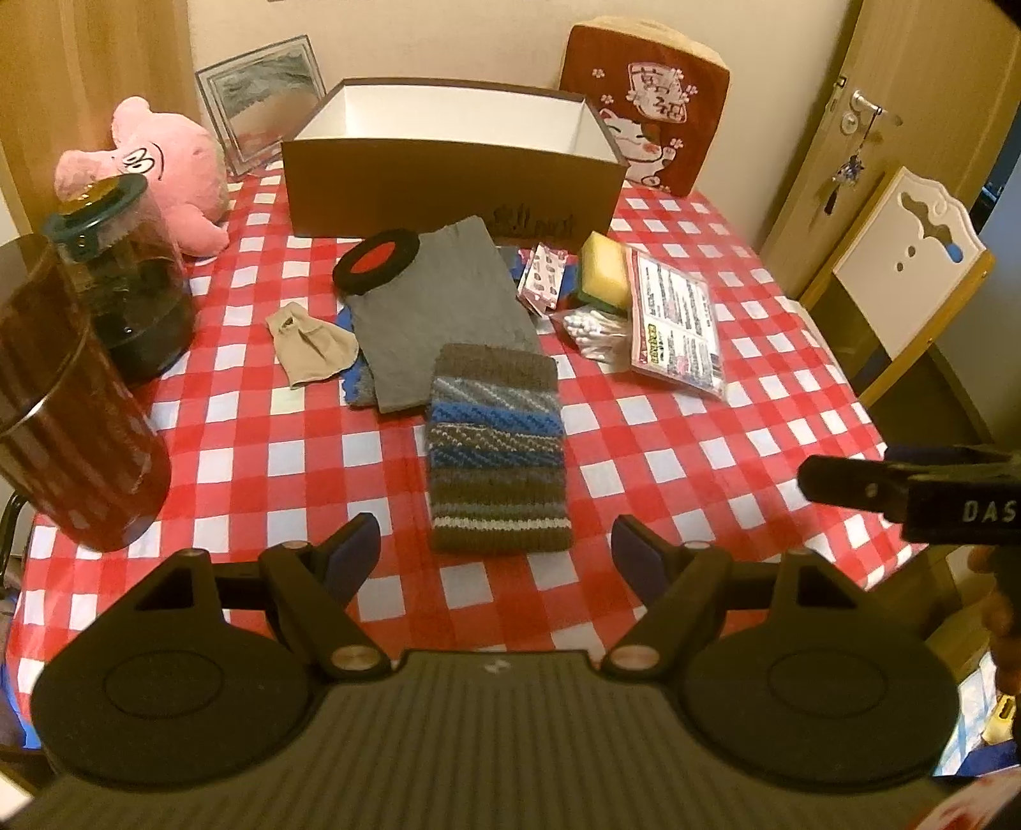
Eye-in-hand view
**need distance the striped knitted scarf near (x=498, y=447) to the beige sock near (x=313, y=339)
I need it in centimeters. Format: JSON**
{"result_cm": 17.0}

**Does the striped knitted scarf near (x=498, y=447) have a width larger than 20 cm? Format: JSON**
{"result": false}

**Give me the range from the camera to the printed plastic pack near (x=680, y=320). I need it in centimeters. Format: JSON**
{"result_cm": 41.0}

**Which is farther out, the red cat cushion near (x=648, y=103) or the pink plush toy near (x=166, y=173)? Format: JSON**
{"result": "red cat cushion"}

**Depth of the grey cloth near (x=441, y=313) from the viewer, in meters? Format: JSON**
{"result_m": 0.381}

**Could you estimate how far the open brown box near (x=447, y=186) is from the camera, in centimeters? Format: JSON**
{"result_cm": 43.5}

